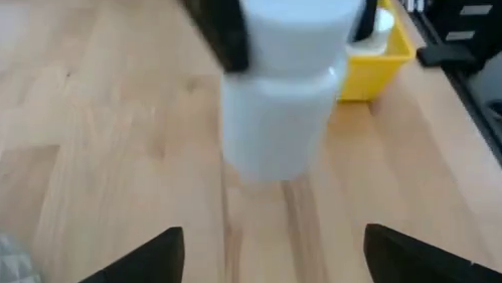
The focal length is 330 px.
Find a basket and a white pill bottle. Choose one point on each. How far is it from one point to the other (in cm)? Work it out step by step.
Basket: pixel (372, 68), depth ~ 27.1 cm
White pill bottle: pixel (281, 96), depth ~ 8.8 cm
Offset across the image ~ 12.1 cm
Depth offset = 27.1 - 8.8 = 18.3 cm
Total distance = sqrt(offset across the image**2 + depth offset**2) = sqrt(12.1**2 + 18.3**2) = 21.9 cm
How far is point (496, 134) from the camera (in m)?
0.287
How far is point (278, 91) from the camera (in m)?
0.088
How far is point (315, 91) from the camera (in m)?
0.089
